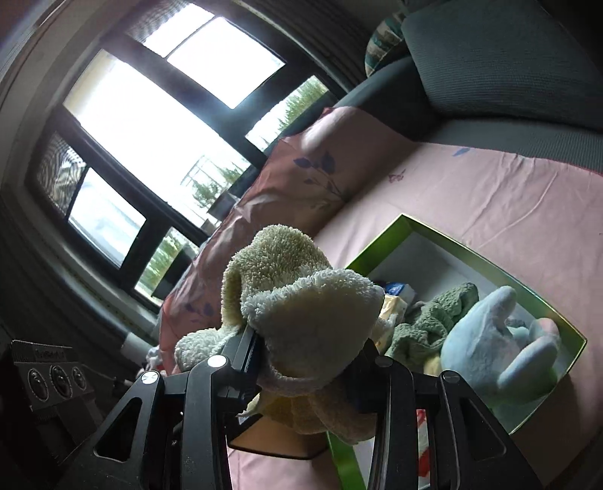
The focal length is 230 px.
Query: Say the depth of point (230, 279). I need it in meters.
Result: 0.116m
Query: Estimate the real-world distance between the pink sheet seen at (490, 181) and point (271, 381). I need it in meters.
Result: 0.410m
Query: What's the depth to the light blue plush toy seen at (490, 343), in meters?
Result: 0.089m
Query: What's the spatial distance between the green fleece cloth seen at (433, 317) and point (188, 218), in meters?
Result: 1.369m
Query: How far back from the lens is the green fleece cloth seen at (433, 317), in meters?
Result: 0.148m
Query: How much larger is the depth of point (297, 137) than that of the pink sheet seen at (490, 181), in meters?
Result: 0.352m
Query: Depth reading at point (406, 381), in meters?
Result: 0.065m
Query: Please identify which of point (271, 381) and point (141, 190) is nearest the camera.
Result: point (271, 381)
